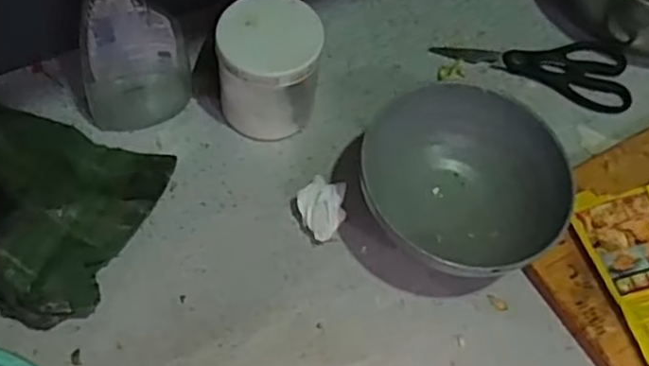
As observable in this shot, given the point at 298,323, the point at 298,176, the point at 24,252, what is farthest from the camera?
the point at 298,176

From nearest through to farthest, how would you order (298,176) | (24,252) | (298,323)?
(24,252) → (298,323) → (298,176)

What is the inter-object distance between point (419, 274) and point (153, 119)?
274 millimetres

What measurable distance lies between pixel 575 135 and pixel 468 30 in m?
0.152

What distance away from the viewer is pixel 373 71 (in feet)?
2.189

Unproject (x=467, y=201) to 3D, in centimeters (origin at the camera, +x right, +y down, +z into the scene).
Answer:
(11.9, 1.5, 58.9)

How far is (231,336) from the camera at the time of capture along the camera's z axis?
1.750 ft

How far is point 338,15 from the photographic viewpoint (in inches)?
27.47

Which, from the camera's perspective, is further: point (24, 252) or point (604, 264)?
point (604, 264)

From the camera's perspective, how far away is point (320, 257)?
574 mm

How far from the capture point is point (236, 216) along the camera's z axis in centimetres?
58.4

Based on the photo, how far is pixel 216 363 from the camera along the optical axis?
0.523 metres

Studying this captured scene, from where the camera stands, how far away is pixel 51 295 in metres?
0.488

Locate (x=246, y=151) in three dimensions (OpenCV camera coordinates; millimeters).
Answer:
(-71, -28, 614)

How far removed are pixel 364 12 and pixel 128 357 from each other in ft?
1.333

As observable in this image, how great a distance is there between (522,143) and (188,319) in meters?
0.299

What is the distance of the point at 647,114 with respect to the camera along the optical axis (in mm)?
675

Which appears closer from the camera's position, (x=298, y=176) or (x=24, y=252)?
(x=24, y=252)

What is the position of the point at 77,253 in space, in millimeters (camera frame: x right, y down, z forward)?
(-187, 54, 511)

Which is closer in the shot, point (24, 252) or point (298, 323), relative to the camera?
point (24, 252)

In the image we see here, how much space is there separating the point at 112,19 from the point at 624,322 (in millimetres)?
475

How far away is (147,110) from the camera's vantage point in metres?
0.621

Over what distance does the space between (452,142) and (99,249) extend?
300mm
